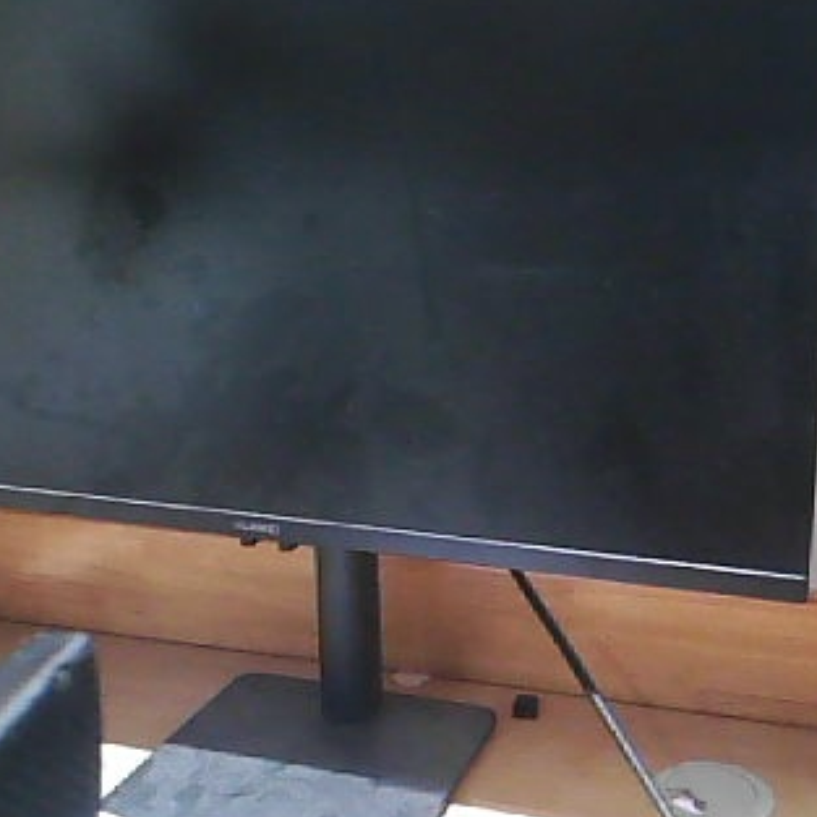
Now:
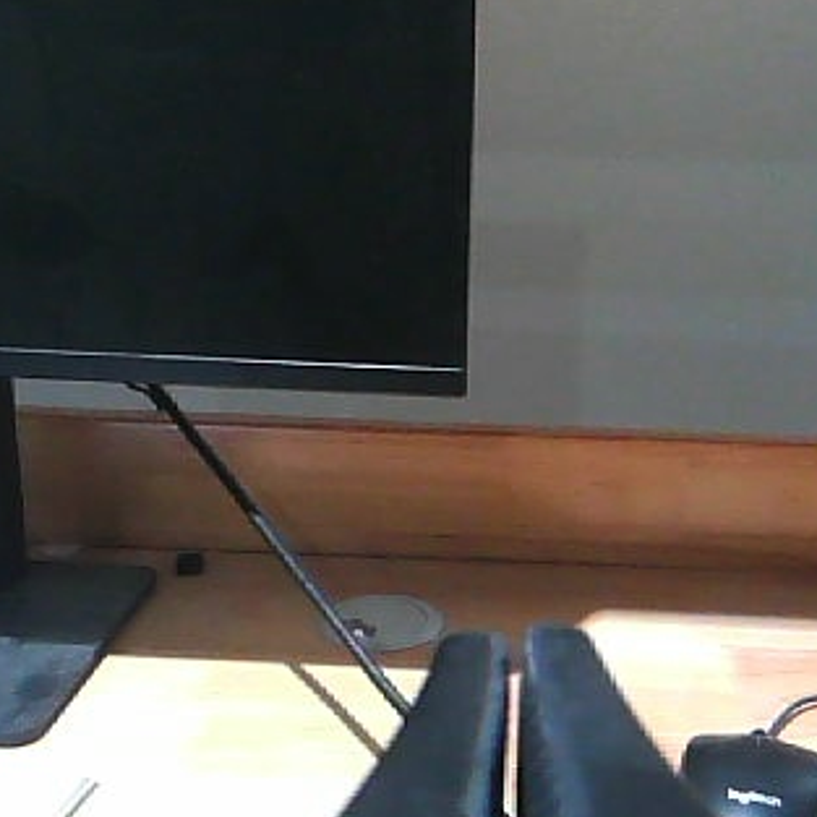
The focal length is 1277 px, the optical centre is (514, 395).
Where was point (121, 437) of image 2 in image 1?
[470, 577]
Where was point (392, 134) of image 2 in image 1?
[744, 347]
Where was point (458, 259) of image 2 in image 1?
[806, 469]
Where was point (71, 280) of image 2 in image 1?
[438, 471]
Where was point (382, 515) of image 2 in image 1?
[713, 673]
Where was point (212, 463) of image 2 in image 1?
[554, 629]
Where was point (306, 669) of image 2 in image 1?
out of view
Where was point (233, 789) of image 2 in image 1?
out of view
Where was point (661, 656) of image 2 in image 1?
out of view
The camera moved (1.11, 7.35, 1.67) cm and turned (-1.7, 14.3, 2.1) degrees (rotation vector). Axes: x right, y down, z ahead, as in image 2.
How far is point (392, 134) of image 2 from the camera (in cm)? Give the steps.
Match in image 1: (744, 347)
Lens distortion: small
Corrected for the turn = (744, 347) rotated by (1.7, -14.3, -2.1) degrees = (420, 307)
Disparity in y = 307 − 134 = 173 px
Pixels from centre = 307 − 395 = -88 px
Depth = (focal length × move down − pixels from centre × move ahead) / disparity = (1277 × 7.35 − (-88) × 1.67) / 173 = (9385.95 − (-146.96)) / 173 = 9532.91 / 173 = 55.1 cm
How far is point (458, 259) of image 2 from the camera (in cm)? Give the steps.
Match in image 1: (806, 469)
Lens distortion: small
Corrected for the turn = (806, 469) rotated by (1.7, -14.3, -2.1) degrees = (484, 425)
Disparity in y = 425 − 259 = 166 px
Pixels from centre = 425 − 395 = 30 px
Depth = (focal length × move down − pixels from centre × move ahead) / disparity = (1277 × 7.35 − 30 × 1.67) / 166 = (9385.95 − 50.1) / 166 = 9335.85 / 166 = 56.2 cm
